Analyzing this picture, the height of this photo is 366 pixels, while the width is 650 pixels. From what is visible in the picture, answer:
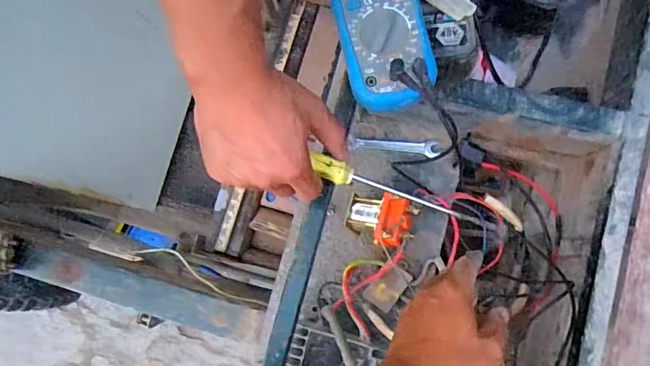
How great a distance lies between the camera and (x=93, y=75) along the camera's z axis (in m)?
0.80

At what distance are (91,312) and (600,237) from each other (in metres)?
1.21

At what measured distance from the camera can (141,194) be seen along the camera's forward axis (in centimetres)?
87.9

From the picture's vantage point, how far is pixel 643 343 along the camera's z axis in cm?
38.5

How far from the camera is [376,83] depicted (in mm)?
358

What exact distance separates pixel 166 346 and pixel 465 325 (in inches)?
40.97

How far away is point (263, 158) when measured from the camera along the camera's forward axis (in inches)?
14.07

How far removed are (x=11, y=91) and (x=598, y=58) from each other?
0.84m

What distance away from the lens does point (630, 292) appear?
1.328 feet

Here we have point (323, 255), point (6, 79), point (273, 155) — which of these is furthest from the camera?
point (6, 79)

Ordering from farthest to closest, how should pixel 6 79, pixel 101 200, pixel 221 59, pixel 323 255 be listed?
pixel 101 200 > pixel 6 79 > pixel 323 255 > pixel 221 59

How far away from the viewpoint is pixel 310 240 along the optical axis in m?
0.45

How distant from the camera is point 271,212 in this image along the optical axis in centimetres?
70.7

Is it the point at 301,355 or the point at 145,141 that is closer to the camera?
the point at 301,355

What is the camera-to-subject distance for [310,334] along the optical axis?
51.9 cm

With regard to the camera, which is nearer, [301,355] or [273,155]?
[273,155]

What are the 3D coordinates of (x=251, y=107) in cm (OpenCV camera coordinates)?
(-5.5, -5.7, 34.0)

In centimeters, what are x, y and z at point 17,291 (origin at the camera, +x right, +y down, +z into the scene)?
(-56.7, 20.0, 83.3)

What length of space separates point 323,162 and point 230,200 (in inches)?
13.26

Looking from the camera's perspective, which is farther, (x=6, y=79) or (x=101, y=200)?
(x=101, y=200)

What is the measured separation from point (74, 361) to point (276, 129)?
3.751ft

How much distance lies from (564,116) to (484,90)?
78mm

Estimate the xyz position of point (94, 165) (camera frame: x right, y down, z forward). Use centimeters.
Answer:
(-42.5, -3.3, 83.5)
